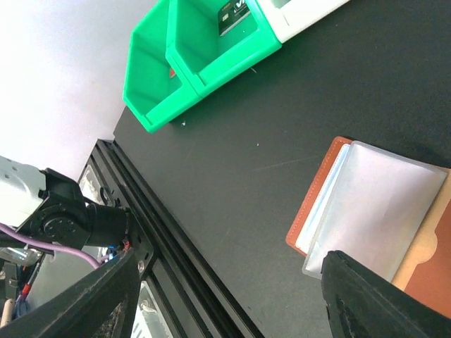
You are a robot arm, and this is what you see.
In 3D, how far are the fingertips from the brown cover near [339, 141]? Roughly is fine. 7 in
